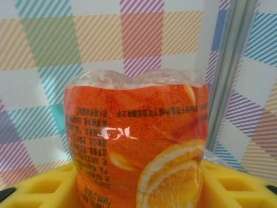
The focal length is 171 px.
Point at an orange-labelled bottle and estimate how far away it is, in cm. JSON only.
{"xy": [138, 130], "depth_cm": 5.5}
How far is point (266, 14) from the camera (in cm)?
32.6
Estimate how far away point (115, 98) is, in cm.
5.5
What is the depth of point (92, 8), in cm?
30.7
